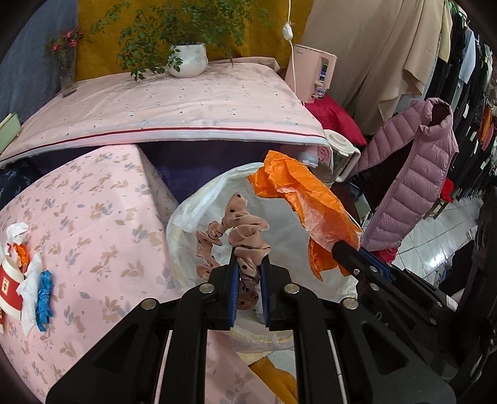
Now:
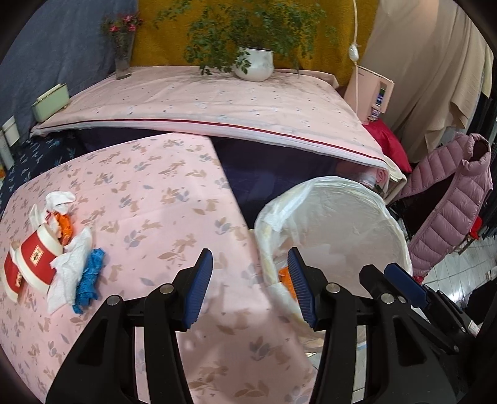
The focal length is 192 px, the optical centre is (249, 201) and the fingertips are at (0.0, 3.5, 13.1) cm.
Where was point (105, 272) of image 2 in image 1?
[55, 291]
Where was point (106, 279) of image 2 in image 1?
[56, 297]
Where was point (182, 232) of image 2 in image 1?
[106, 244]
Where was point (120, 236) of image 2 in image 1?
[62, 256]
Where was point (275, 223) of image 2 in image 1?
[184, 224]
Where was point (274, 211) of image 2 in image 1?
[184, 211]
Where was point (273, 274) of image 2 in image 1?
[182, 278]
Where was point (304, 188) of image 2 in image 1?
[218, 182]
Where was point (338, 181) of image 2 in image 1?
[258, 168]
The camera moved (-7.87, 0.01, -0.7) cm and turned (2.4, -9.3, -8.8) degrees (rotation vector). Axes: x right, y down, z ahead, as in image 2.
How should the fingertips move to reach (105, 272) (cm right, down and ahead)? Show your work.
In image 1: (55, 291)
Lens distortion: too large to triangulate
Depth ≈ 18.0 cm
Right of the camera ≈ -18.4 cm
Down from the camera ≈ 9.1 cm
From the fingertips = (right, down, depth) - fingertips = (-18.4, 9.1, 18.0) - (0.0, 3.5, 13.1) = (-18.4, 5.6, 4.9) cm
Would closing now pinch that exact spot? no
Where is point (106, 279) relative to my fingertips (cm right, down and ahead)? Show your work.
In image 1: (56, 297)
Lens distortion: too large to triangulate
Depth ≈ 17.4 cm
Right of the camera ≈ -17.8 cm
Down from the camera ≈ 9.7 cm
From the fingertips = (right, down, depth) - fingertips = (-17.8, 9.7, 17.4) - (0.0, 3.5, 13.1) = (-17.8, 6.2, 4.3) cm
Would closing now pinch that exact spot? no
